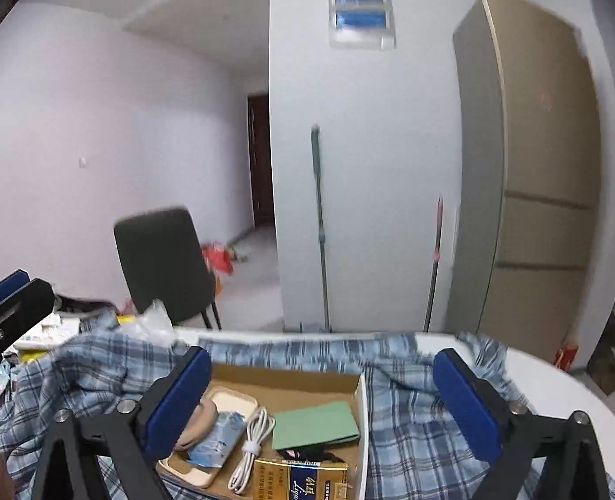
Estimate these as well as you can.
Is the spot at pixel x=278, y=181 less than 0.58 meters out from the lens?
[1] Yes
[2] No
2
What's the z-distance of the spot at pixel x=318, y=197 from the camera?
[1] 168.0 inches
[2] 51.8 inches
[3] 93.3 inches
2
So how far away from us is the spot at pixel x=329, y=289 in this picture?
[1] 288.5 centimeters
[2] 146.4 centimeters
2
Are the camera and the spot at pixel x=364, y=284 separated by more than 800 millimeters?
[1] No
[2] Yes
2
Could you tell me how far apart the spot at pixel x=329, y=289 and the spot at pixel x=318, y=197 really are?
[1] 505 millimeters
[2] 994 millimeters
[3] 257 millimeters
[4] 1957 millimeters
1
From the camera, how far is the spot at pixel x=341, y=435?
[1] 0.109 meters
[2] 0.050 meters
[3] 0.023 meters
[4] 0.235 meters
4
